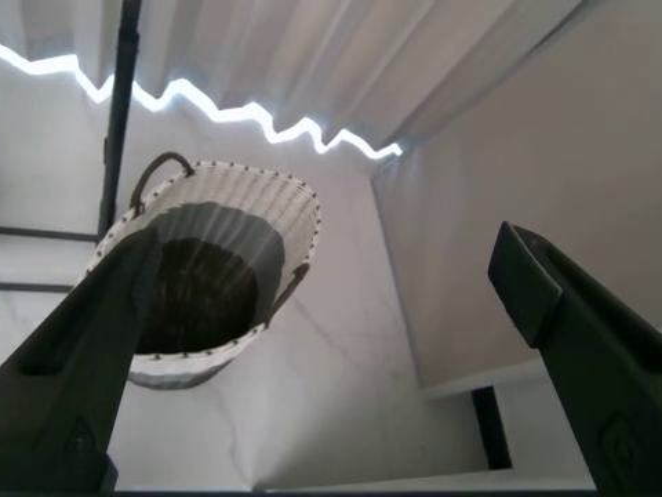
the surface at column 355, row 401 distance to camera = 1.3m.
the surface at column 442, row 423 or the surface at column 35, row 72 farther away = The surface at column 442, row 423.
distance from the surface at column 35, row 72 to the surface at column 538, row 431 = 1.8m.
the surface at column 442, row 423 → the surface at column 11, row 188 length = 1.4m.
